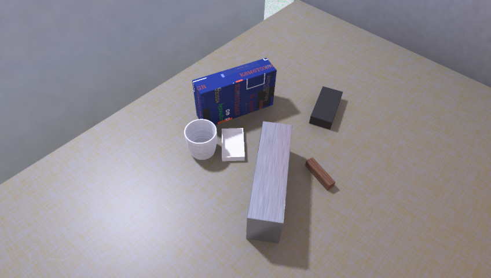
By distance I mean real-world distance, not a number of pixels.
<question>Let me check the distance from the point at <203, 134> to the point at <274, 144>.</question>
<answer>Around 16.3cm.</answer>
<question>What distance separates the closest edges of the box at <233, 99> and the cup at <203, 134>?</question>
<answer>Around 2.5cm.</answer>
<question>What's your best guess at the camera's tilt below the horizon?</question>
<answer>Around 51°.</answer>
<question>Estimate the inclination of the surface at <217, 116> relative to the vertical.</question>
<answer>Around 0°.</answer>
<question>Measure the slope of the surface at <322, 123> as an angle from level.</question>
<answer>Around 89°.</answer>
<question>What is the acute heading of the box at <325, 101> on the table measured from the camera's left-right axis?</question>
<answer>Around 67°.</answer>
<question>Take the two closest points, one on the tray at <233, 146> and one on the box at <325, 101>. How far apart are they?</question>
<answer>Around 14.3cm.</answer>
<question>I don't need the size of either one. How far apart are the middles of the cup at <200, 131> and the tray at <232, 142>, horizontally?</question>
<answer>Around 6.1cm.</answer>
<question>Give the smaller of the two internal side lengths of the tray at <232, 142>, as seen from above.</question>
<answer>Around 4.1cm.</answer>
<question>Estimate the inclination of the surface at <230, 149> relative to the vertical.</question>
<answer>Around 90°.</answer>
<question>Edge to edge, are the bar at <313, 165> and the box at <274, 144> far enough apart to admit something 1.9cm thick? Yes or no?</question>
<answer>Yes.</answer>
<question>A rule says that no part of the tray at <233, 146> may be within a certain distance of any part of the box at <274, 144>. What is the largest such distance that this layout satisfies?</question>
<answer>Around 2.7cm.</answer>
